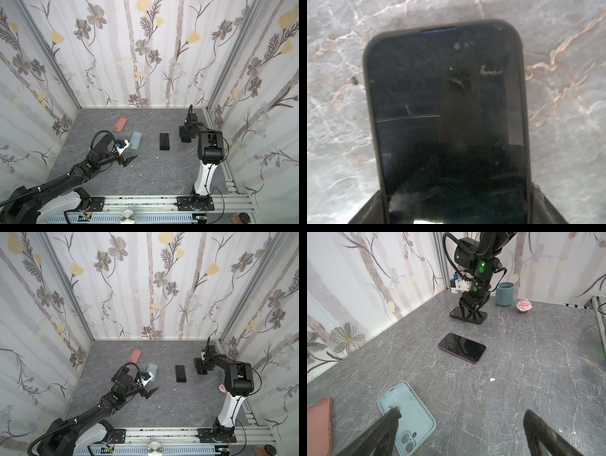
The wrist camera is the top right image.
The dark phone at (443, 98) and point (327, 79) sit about 68 millimetres from each other.
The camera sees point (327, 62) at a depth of 97 millimetres.
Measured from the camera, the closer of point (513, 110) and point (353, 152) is point (513, 110).
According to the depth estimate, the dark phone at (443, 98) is 82 millimetres from the camera.
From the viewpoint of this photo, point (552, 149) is 97 millimetres away.
